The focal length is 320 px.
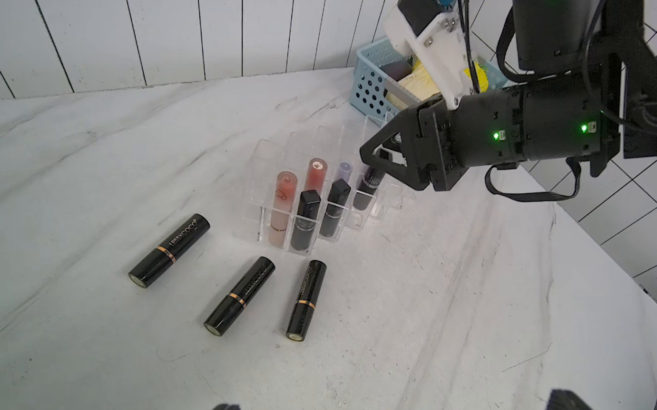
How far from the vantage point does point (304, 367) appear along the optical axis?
29.5cm

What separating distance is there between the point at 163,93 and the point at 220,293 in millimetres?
275

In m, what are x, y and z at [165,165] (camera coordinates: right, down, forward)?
(-0.178, -0.039, 0.396)

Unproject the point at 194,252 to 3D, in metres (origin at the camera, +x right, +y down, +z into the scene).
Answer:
(-0.130, 0.046, 0.341)

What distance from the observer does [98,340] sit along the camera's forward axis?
27.7 cm

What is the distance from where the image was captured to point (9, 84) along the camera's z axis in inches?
15.54

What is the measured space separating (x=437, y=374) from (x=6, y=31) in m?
0.53

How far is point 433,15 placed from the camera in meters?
0.23

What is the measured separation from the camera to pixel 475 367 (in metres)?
0.33

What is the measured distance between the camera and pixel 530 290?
0.42 meters

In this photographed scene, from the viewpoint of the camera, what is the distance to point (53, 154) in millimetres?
371

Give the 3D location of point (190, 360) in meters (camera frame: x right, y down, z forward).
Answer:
(-0.114, 0.124, 0.280)

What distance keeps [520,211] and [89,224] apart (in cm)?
58.3

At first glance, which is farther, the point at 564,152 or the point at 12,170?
the point at 12,170

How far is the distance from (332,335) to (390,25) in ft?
0.85

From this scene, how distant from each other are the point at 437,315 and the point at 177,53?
461 mm

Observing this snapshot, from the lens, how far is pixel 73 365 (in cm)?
26.3

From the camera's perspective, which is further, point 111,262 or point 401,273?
point 401,273

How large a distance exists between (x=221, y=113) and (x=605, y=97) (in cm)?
42.5

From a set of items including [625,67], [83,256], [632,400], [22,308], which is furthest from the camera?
[632,400]

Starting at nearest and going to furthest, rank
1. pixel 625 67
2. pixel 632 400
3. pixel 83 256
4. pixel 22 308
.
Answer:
pixel 625 67 < pixel 22 308 < pixel 83 256 < pixel 632 400

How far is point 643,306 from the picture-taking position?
0.46 m

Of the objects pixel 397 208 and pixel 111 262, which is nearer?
pixel 111 262
